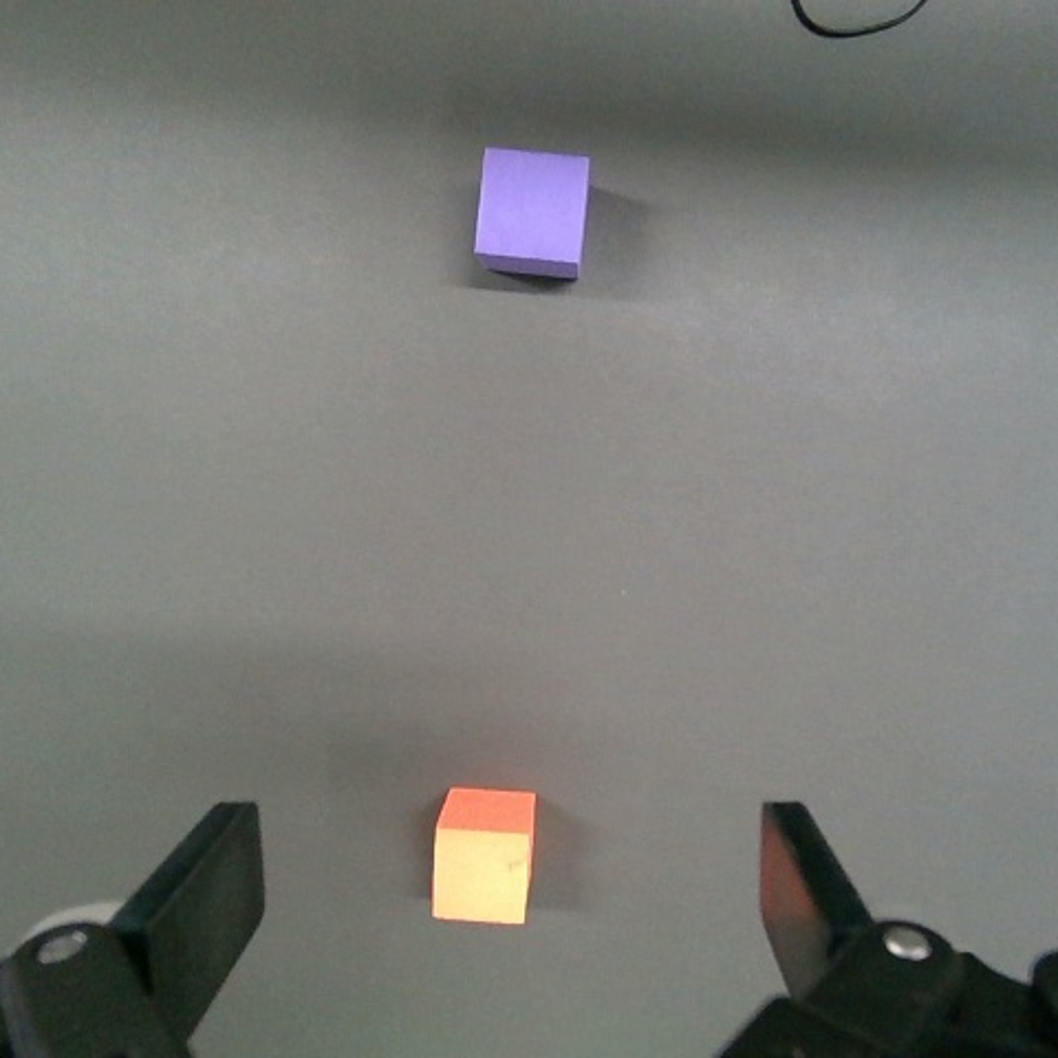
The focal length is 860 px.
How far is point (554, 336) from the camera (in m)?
0.560
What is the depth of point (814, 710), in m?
0.583
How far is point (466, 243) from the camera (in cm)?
55.5
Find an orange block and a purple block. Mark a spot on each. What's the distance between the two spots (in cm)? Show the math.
Orange block: pixel (483, 858), depth ≈ 54.3 cm
Purple block: pixel (532, 210), depth ≈ 49.6 cm
Gap in the image plane ≈ 39.7 cm
Depth gap = 54.3 - 49.6 = 4.7 cm
Distance = √(gap in the image plane² + depth gap²) = √(39.7² + 4.7²) = 40.0 cm
